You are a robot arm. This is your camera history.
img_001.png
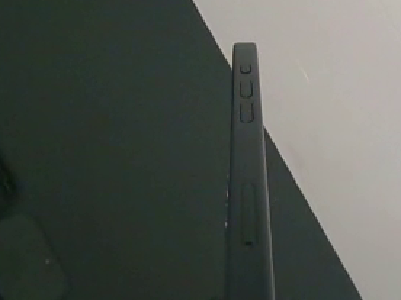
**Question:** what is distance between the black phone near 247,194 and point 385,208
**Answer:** 52.1 centimetres

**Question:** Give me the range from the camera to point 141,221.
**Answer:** 49.6 centimetres

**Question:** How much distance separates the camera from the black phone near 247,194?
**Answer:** 10.9 centimetres

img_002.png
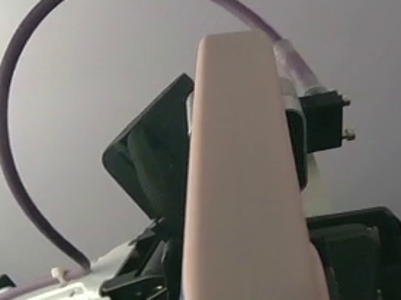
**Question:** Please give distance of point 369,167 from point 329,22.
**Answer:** 20.2 centimetres

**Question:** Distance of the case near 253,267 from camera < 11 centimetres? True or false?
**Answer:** true

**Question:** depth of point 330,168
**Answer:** 76.2 centimetres

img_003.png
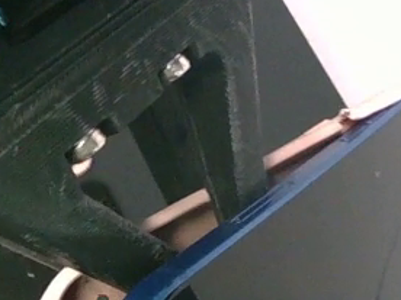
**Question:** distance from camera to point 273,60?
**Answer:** 59.2 centimetres

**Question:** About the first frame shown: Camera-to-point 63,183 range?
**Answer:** 46.2 centimetres

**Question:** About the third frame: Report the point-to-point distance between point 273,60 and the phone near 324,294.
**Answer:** 48.8 centimetres

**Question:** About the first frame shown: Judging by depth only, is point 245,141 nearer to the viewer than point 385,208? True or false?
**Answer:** true

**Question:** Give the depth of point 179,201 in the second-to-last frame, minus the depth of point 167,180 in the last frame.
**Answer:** 16.8 centimetres

